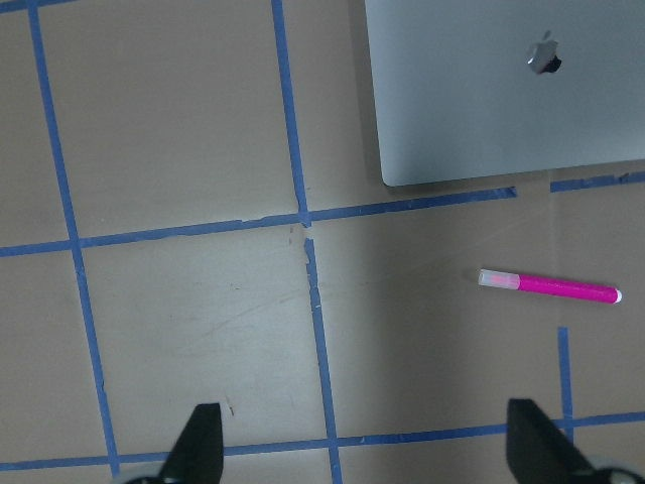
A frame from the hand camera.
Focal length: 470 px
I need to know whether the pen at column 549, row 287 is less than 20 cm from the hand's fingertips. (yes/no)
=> no
